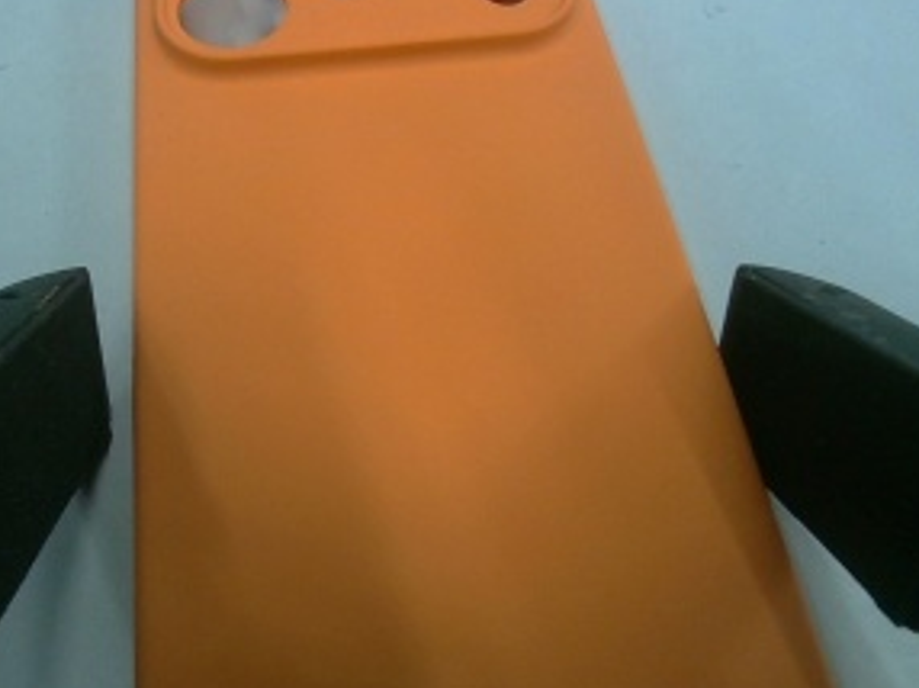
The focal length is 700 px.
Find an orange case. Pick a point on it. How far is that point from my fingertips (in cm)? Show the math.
Where the fingertips would meet: at (414, 358), depth: about 11.2 cm
Orange case: at (457, 516), depth: about 7.2 cm
Forward = object depth - fingertip depth = 7.2 - 11.2 = -4.0 cm
Right of the fingertips: about 0.1 cm
Down from the fingertips: about 1.4 cm
Distance = sqrt(forward^2 + right^2 + down^2) = sqrt((-4.0)^2 + 0.1^2 + 1.4^2) = 4.2 cm
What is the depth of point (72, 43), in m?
0.12
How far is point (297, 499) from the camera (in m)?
0.07
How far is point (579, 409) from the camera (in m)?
0.08
